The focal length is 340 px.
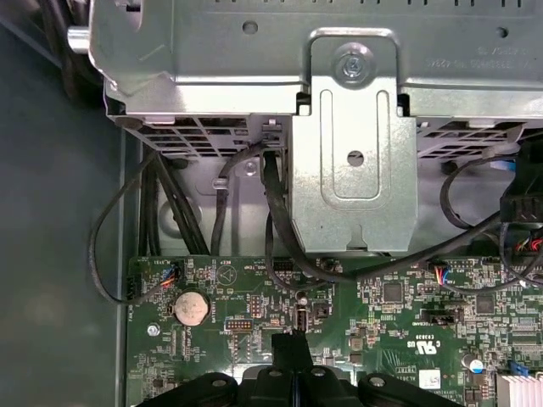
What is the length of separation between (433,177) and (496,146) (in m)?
0.050

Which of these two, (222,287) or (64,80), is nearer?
(64,80)

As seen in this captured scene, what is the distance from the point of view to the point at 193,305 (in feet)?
0.652

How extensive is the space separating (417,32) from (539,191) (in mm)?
87

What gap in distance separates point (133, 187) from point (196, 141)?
0.220 feet

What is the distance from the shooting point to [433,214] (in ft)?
0.733

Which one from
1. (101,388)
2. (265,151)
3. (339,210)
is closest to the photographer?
(339,210)

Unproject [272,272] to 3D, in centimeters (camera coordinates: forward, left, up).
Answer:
(20.3, -0.2, -4.0)

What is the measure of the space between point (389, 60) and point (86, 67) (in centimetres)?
11.7

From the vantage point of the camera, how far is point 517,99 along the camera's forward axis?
0.132m

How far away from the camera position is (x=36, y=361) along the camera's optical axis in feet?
0.408

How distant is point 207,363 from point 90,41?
18.6 centimetres

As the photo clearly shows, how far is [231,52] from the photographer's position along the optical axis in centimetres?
12.9

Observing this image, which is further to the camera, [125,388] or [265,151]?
[125,388]

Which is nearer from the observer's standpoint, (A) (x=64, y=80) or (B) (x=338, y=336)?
(A) (x=64, y=80)

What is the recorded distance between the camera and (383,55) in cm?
12.9

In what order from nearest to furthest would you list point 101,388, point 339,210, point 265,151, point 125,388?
point 339,210, point 265,151, point 101,388, point 125,388

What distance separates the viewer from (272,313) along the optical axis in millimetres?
205

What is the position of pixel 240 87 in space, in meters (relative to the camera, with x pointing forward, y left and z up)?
(0.131, 0.011, 0.046)

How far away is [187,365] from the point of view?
0.202 m

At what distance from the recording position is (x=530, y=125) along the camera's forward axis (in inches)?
5.58

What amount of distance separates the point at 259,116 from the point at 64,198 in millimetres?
89

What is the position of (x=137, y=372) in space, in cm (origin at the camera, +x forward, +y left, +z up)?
(20.2, 8.0, -10.0)
